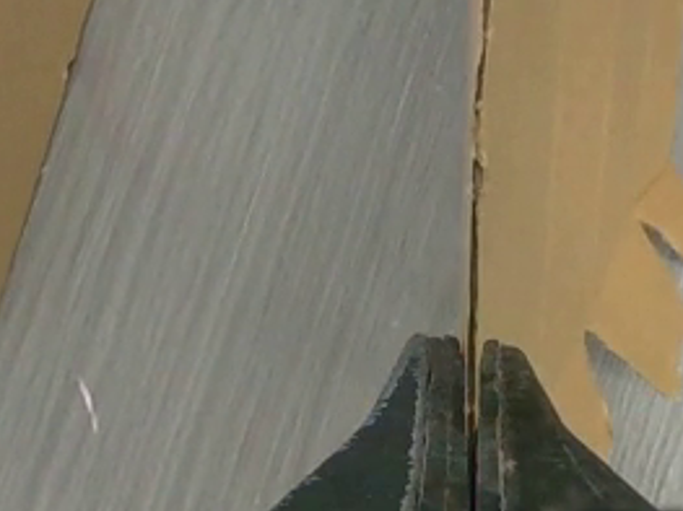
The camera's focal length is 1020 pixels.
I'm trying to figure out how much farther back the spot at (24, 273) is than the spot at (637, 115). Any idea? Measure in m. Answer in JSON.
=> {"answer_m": 0.069}
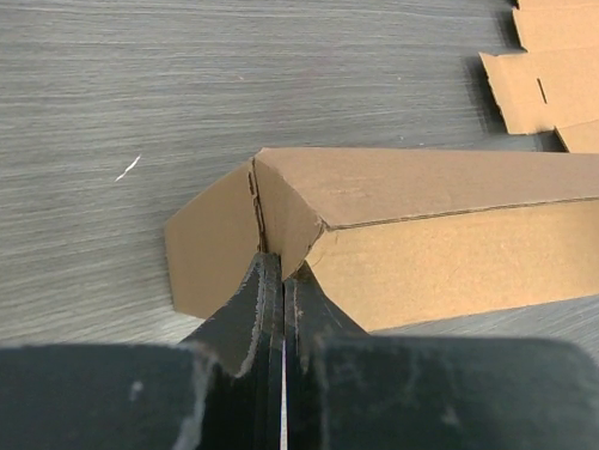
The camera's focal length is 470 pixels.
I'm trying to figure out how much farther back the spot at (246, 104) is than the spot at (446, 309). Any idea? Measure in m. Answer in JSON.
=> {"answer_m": 0.179}
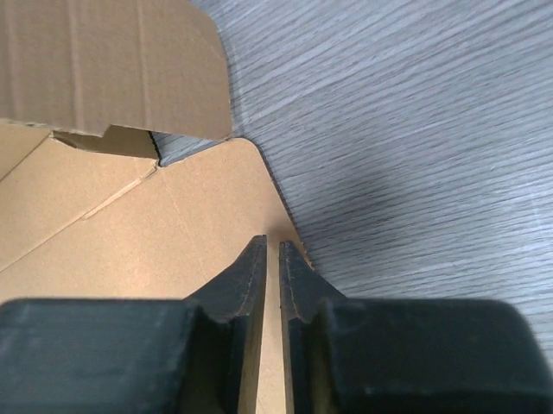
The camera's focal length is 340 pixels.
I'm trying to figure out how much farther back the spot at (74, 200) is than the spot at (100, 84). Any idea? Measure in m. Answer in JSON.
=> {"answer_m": 0.117}
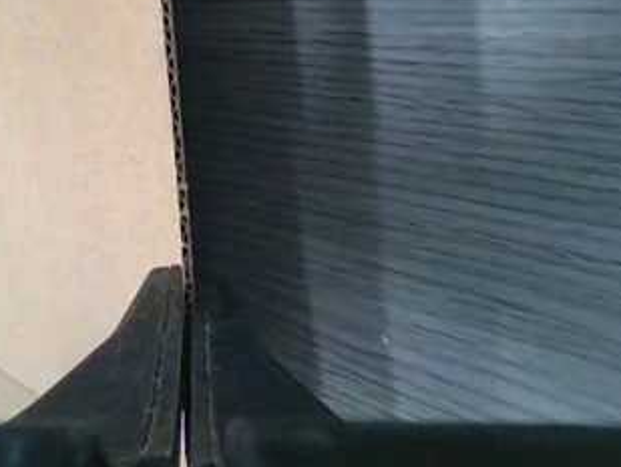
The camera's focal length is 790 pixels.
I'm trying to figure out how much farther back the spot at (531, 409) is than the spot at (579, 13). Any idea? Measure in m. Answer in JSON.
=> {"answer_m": 0.038}
